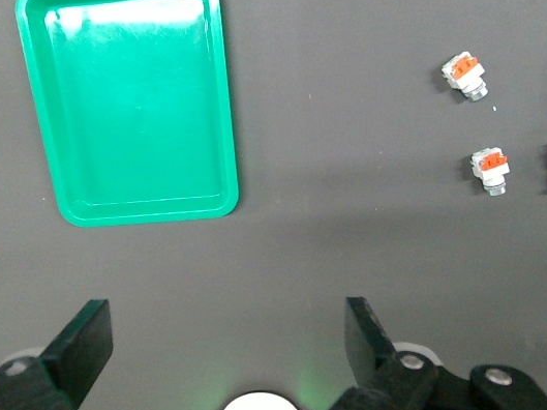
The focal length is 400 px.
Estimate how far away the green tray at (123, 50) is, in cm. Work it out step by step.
Actual size: about 26.2 cm
Edge pixels: (36, 109), (227, 90)
Size in the image = sqrt((227 - 36)^2 + (109 - 90)^2) = 192 px
Distance from the camera = focal length * actual size / size in the image = 400 * 26.2 / 192 = 54.6 cm
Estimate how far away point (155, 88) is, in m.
0.561
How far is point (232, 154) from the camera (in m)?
0.555
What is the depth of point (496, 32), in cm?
53.8
